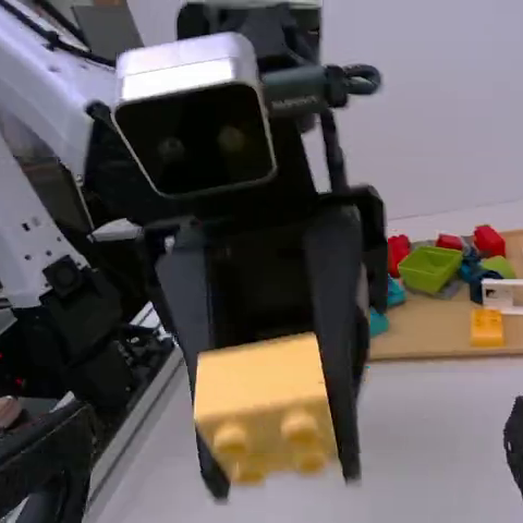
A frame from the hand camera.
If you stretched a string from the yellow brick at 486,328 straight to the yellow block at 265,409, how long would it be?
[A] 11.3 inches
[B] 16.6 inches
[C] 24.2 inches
B
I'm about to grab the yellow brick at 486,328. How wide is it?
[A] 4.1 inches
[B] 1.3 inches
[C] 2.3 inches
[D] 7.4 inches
B
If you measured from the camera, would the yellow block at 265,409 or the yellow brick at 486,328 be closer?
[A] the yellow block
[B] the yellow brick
A
